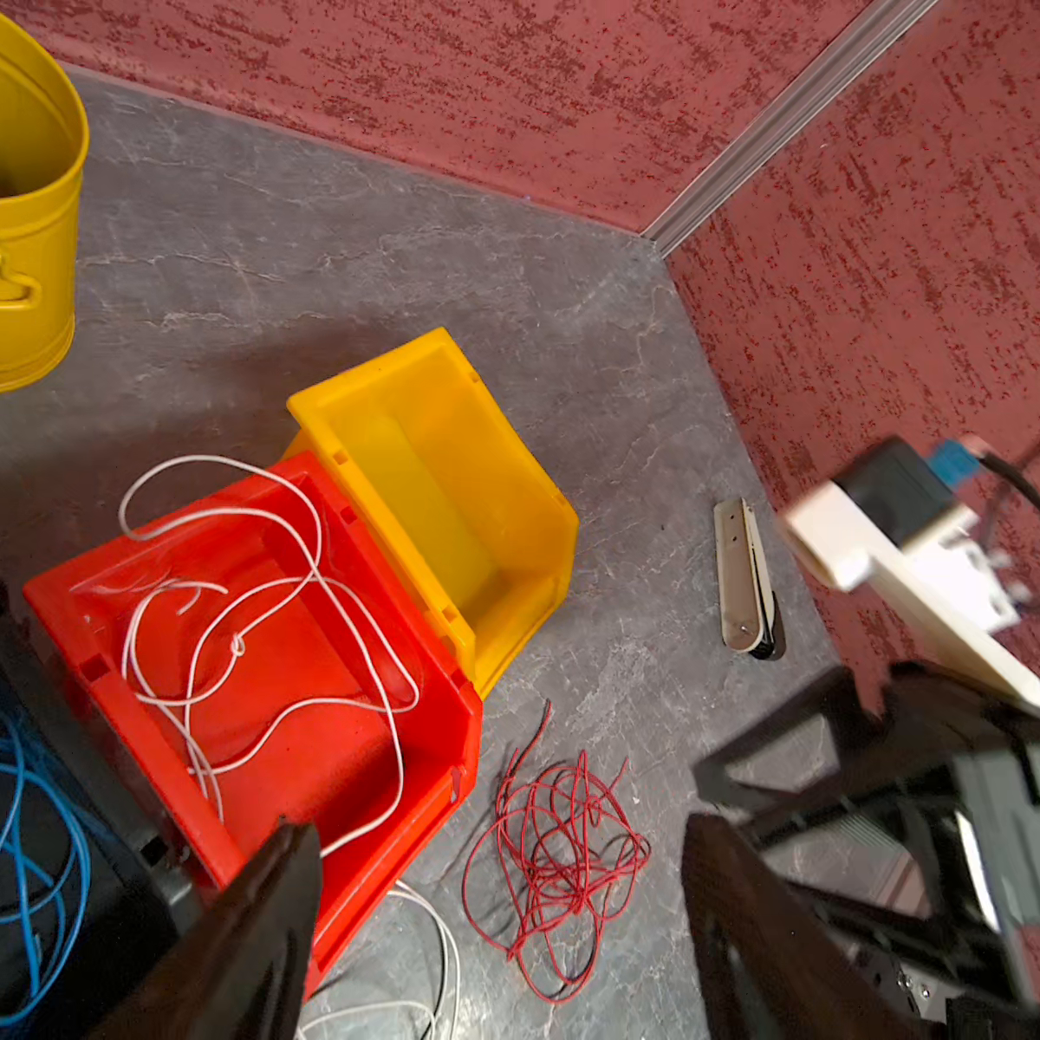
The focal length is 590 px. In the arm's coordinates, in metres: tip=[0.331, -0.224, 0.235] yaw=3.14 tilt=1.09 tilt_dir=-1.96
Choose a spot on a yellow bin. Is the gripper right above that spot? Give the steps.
Yellow bin: pixel (470, 517)
Where the gripper would land: (202, 852)
Error right in the picture ≈ 0.129 m
Error up in the picture ≈ 0.192 m
Picture right, in the arm's axes = (cos(yaw), sin(yaw)) = (cos(3.14), sin(3.14)) = (-1.000, 0.002)
Picture up, in the arm's axes = (-sin(yaw), cos(yaw)) = (-0.002, -1.000)
Move = error right * picture right + error up * picture up = 0.129 * (-1.000, 0.002) + 0.192 * (-0.002, -1.000) = (-0.129, -0.192) m
New position = tip + move = (0.331, -0.224) + (-0.129, -0.192) = (0.202, -0.416) m
Distance to move = sqrt((-0.129)^2 + (-0.192)^2) = 0.231 m
Lined up (within 0.02 m)? 0.231 >= 0.02, so no
